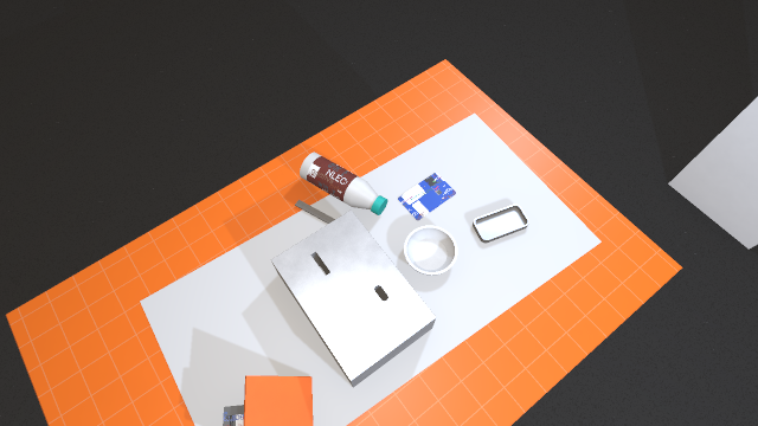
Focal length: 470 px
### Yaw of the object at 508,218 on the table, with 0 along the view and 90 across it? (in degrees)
69 deg

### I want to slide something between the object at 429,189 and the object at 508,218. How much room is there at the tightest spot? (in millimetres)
57 mm

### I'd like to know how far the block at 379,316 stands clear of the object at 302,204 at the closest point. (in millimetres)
13 mm

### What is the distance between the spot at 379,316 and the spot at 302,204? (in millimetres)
247 mm

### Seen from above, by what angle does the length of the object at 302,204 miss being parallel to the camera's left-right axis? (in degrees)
31 deg

